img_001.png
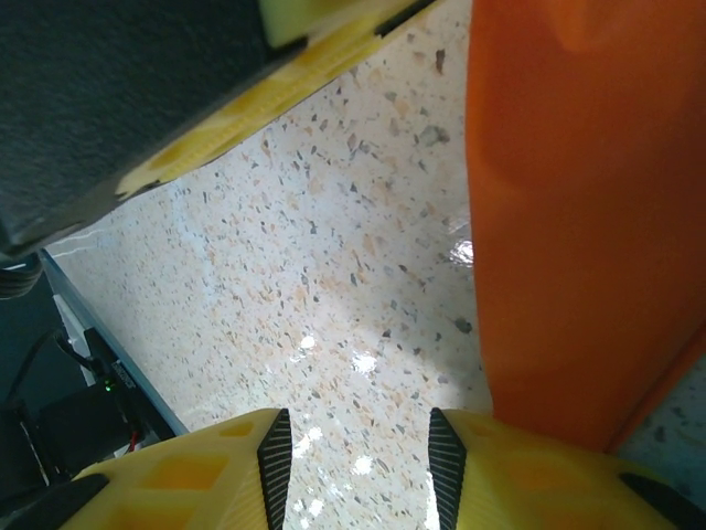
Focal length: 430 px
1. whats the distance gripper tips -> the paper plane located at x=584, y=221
2.4 inches
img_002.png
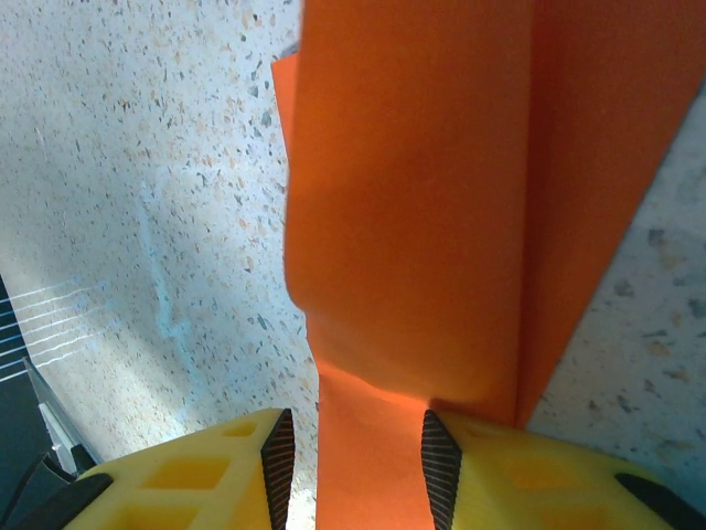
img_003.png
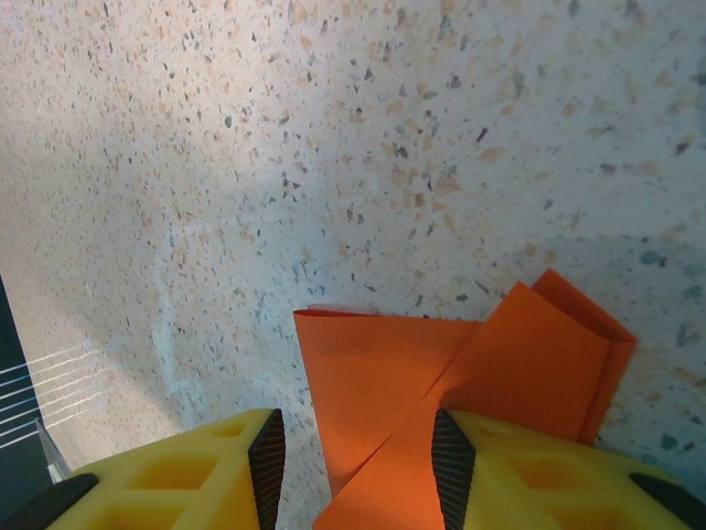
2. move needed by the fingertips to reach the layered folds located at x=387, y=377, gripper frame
right by 0.2 inches, then up by 0.3 inches, then forward by 0.4 inches
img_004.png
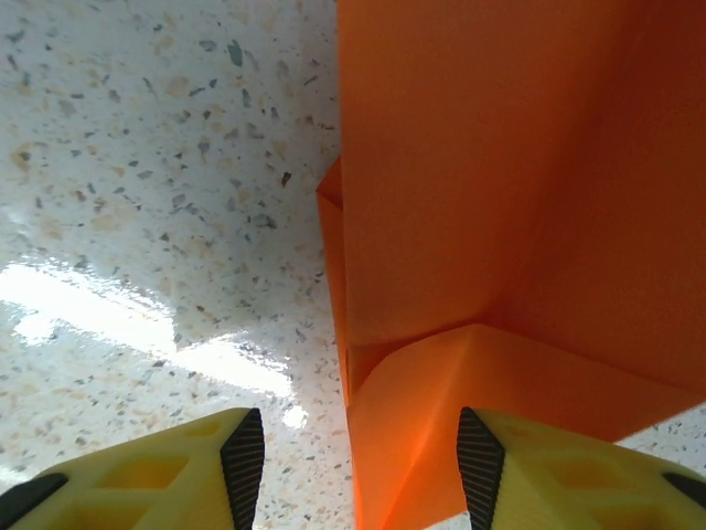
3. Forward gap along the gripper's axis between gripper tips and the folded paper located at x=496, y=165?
1.6 inches
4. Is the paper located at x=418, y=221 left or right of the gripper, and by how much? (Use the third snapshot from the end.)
right by 0.4 inches
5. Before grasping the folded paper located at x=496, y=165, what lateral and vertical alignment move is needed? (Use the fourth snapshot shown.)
right by 1.3 inches, then up by 1.9 inches
